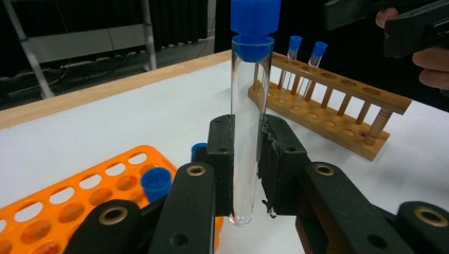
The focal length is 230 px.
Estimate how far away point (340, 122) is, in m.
0.366
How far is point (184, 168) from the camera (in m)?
0.073
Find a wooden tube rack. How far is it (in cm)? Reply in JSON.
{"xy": [362, 137], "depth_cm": 33.9}
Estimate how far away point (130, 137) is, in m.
0.324
